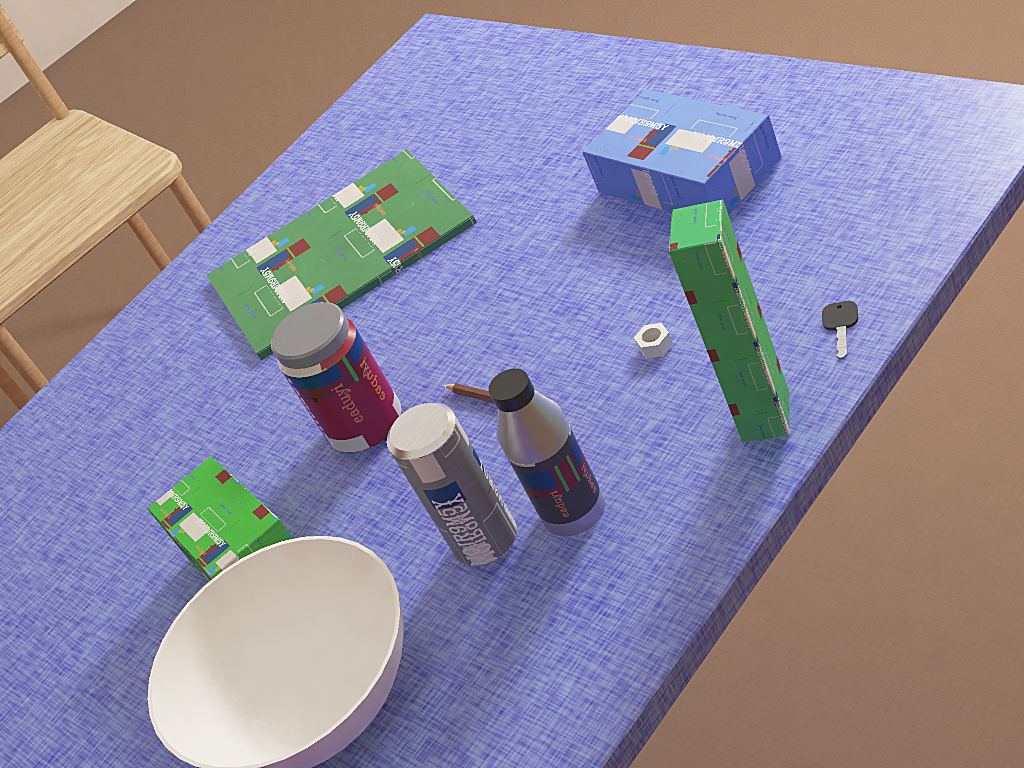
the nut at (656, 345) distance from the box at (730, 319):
7 inches
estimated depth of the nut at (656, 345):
49 inches
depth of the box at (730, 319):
41 inches
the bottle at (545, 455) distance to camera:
43 inches
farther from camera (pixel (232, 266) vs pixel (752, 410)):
pixel (232, 266)
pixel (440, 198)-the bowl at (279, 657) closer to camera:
the bowl at (279, 657)
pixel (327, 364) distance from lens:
48 inches
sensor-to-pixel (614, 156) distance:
54 inches
